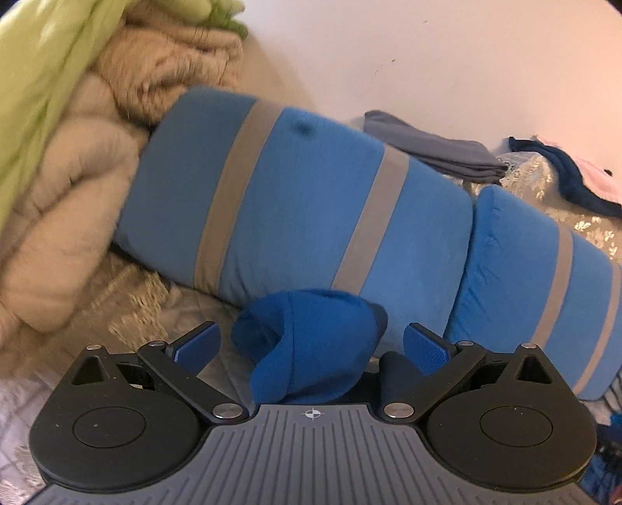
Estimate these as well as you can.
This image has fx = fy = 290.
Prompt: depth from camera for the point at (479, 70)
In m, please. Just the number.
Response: 0.53

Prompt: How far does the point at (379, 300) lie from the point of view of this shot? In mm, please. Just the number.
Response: 388

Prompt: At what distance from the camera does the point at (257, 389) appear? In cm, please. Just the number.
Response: 24

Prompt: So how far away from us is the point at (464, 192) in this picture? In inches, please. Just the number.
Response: 17

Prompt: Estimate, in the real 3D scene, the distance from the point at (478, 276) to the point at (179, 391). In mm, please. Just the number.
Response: 448

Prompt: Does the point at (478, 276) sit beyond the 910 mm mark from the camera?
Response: no

